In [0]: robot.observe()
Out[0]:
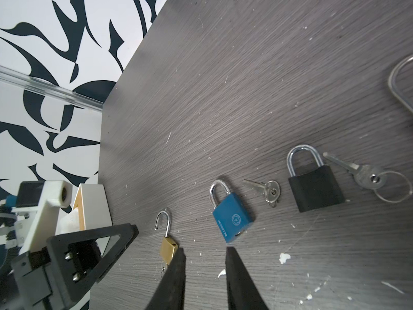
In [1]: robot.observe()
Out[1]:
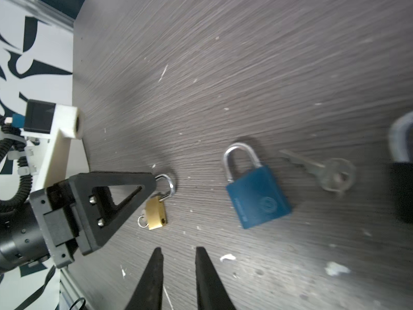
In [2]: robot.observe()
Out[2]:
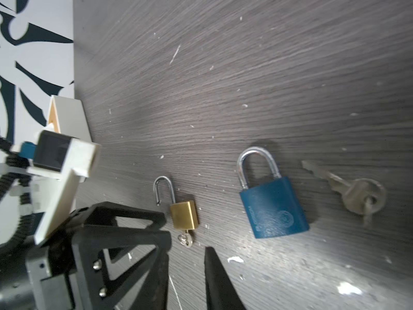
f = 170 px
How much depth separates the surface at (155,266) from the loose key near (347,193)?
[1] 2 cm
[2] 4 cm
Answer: [2]
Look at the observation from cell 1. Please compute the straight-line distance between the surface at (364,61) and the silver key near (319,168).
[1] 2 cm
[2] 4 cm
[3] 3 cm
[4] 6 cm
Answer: [4]
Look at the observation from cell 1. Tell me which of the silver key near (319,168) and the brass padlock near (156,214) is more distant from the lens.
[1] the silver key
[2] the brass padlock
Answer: [2]
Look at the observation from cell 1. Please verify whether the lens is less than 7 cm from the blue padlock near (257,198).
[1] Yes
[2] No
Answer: [2]
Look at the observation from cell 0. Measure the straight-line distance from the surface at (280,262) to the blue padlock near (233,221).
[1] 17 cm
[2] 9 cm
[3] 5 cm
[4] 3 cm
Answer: [3]
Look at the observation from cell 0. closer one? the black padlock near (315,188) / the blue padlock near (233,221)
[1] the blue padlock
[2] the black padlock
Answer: [2]
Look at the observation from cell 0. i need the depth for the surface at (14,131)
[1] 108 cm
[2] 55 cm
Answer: [2]
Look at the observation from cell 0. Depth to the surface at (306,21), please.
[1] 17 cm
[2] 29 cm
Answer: [1]
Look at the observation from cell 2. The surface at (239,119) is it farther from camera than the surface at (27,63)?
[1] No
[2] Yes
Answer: [1]
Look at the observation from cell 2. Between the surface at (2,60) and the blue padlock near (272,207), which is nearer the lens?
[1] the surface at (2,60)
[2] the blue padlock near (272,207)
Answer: [2]
